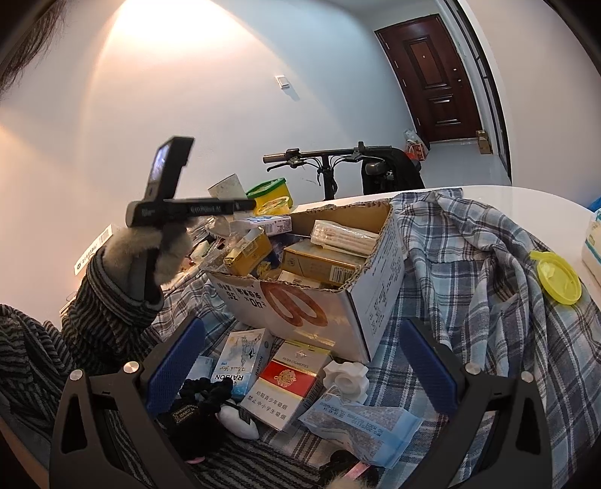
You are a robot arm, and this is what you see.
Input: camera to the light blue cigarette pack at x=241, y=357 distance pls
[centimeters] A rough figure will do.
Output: 23 cm
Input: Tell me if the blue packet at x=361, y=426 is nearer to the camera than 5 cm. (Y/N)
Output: N
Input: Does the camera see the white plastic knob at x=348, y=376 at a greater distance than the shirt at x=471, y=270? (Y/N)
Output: N
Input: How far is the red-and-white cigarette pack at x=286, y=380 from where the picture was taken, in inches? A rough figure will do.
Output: 7 in
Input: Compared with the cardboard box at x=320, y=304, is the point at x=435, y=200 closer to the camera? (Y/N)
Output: N
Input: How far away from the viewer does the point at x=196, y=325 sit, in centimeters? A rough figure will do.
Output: 9 cm
